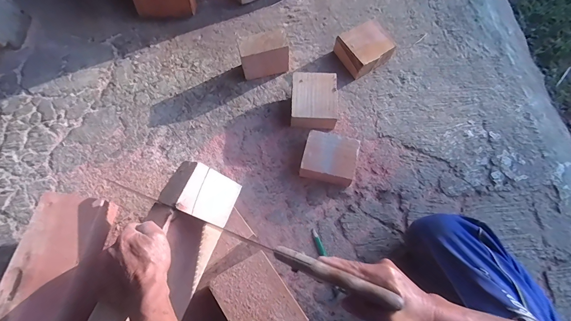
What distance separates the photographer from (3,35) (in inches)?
30.27

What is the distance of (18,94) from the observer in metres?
0.783

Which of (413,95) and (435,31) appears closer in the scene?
(413,95)

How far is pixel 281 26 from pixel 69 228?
71.8 centimetres

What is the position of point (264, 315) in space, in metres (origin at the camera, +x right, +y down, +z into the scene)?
(-0.038, 0.283, 0.547)

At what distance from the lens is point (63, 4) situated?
864mm

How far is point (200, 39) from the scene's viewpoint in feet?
2.751

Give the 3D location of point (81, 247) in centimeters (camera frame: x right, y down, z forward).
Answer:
(-36.7, 15.7, 53.8)

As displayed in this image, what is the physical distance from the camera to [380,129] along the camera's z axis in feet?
2.445

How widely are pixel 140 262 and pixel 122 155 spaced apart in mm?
393

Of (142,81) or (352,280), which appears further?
(142,81)

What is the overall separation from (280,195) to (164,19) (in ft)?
2.008

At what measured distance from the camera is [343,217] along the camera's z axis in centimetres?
68.0

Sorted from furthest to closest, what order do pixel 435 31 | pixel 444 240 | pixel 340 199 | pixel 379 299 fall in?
pixel 435 31, pixel 340 199, pixel 444 240, pixel 379 299

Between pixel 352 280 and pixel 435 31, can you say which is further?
pixel 435 31

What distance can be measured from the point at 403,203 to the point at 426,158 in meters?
0.130

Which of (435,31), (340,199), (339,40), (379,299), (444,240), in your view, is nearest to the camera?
(379,299)

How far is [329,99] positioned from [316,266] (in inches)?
16.79

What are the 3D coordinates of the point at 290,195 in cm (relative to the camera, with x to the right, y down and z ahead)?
(1.2, 8.3, 70.0)

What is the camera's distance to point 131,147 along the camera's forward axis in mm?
733

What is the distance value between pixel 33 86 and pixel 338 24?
2.771ft

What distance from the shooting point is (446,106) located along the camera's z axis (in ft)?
2.523

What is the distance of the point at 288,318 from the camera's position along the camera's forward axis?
545 millimetres
